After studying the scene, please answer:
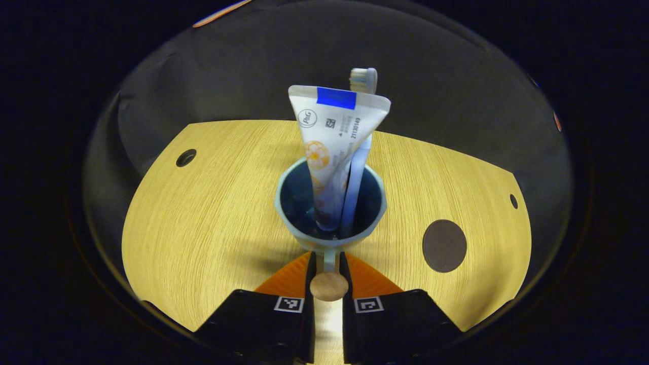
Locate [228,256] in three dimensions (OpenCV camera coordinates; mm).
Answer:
(-131, 110, 175)

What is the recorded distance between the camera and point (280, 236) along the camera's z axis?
0.197 m

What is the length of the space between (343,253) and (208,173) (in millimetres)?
283

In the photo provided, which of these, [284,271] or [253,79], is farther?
[253,79]

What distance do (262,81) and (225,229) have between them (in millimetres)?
295

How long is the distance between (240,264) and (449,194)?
374 millimetres

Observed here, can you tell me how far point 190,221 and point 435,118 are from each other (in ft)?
1.657

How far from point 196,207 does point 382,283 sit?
28.6cm

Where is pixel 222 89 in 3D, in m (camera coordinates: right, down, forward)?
(-0.221, -0.236, 0.238)

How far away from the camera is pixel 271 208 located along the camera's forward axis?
0.221 metres

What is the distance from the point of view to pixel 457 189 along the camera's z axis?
9.92 inches

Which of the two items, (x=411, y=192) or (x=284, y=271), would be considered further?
(x=411, y=192)

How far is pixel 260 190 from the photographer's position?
0.236 meters

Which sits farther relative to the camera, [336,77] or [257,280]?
[336,77]

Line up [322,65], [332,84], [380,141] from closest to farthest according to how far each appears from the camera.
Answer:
[322,65] → [332,84] → [380,141]

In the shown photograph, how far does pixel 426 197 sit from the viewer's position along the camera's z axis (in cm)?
23.7

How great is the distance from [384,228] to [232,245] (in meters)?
0.212

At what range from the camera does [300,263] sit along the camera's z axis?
0.380ft

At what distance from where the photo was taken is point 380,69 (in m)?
0.182

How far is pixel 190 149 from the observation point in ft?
0.951

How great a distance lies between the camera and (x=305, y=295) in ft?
0.241

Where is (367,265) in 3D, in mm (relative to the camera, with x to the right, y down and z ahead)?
(34, 72, 112)

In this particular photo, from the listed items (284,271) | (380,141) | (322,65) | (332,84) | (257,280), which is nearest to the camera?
(284,271)
